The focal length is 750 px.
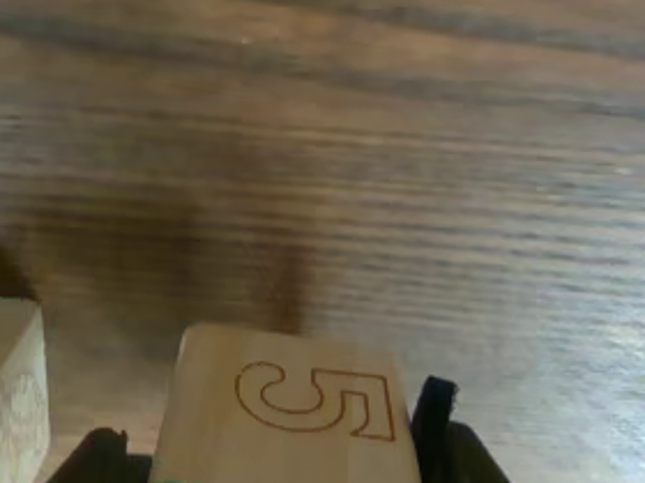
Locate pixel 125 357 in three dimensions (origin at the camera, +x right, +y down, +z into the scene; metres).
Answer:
(-0.034, 0.020, 0.126)

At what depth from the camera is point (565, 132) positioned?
0.12 m

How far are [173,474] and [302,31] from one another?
64 mm

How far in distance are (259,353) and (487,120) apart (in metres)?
0.05

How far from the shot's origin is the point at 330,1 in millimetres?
106

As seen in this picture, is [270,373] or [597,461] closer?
[270,373]

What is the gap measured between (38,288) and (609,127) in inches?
3.66

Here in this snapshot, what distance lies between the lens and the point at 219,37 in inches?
4.22

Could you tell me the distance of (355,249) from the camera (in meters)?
0.12

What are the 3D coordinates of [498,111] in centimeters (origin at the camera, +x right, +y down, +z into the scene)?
(2.6, -1.9, 11.4)

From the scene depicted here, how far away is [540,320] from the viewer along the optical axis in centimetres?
12.8

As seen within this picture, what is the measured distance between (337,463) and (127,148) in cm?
5.8

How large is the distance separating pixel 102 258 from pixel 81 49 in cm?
3.4

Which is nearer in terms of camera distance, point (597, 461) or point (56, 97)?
point (56, 97)

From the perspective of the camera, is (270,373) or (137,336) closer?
(270,373)

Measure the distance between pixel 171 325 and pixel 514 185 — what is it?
2.33 inches

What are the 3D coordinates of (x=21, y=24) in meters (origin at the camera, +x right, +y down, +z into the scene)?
(-0.044, -0.032, 0.104)

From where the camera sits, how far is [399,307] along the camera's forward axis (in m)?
0.12

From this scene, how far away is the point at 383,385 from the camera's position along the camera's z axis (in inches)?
3.81

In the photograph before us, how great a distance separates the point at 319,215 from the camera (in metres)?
0.12

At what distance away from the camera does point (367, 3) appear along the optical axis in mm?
107
